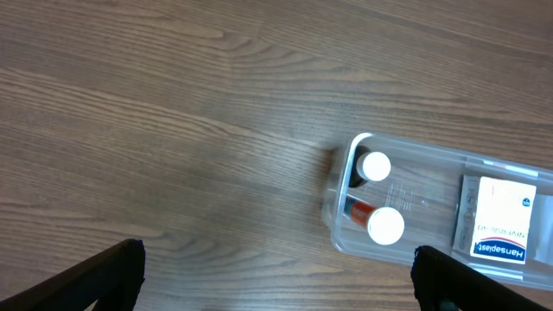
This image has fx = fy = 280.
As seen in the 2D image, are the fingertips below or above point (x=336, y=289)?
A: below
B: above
B
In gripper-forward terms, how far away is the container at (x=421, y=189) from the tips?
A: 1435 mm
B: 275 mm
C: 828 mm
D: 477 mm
B
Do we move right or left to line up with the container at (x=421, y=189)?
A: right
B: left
A
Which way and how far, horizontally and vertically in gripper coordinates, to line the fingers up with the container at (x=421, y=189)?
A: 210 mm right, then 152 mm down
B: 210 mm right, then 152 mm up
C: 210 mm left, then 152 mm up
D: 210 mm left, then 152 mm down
A
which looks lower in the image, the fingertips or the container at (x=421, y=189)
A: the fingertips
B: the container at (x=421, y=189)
A
